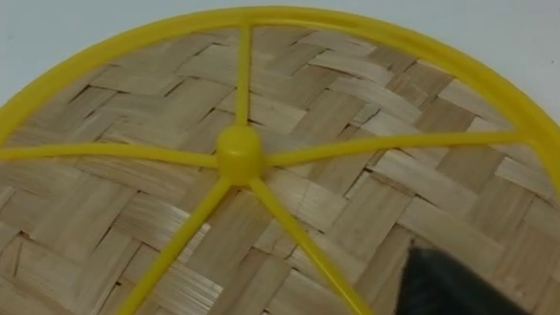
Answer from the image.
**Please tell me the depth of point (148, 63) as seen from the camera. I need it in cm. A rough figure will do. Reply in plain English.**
33 cm.

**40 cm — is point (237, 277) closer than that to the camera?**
yes

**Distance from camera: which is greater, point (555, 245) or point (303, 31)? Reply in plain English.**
Point (303, 31) lies farther out.

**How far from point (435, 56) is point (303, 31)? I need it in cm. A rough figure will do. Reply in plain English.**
I'd say 5 cm.

